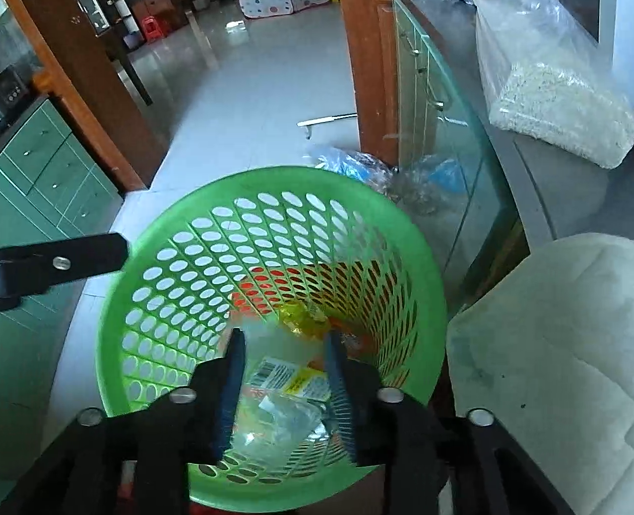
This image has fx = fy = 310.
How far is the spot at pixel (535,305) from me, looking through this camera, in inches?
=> About 5.1in.
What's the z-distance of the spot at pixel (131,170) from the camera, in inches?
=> About 49.8in.
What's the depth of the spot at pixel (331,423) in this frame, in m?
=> About 0.288m.
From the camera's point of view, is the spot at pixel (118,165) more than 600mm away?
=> Yes.
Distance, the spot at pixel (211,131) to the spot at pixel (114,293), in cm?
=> About 158.6cm.
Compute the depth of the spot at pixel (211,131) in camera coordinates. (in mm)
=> About 1567mm.
